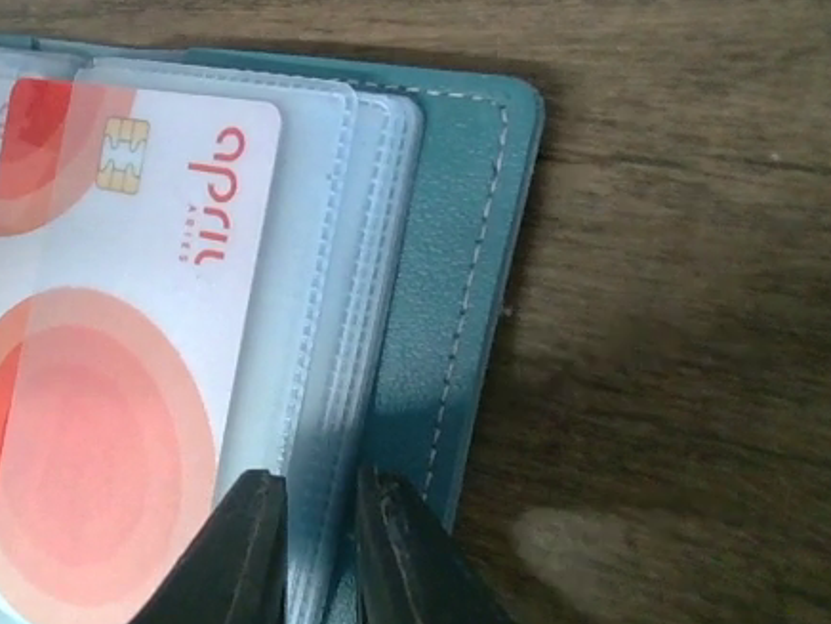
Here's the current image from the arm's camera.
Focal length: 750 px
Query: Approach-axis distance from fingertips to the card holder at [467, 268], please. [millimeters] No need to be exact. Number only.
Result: 12
